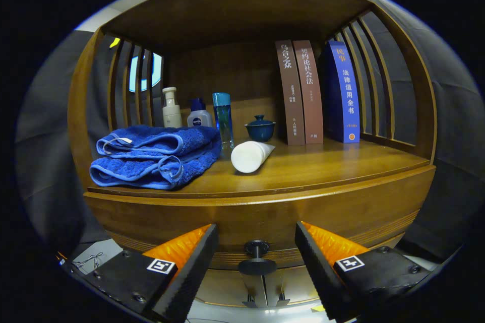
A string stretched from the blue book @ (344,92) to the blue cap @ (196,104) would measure 325 millimeters.
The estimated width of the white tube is 35 millimeters.
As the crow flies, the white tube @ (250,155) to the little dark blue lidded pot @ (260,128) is 190 millimeters.
